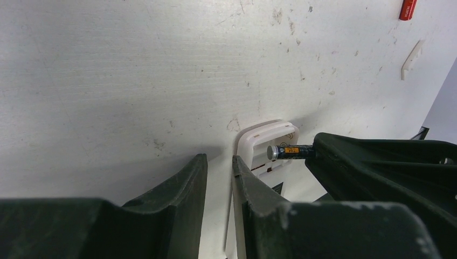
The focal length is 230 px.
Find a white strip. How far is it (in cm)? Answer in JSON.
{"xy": [412, 58], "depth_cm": 32.0}
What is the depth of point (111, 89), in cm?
10.1
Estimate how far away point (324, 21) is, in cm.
17.3
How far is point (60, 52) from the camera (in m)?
0.09
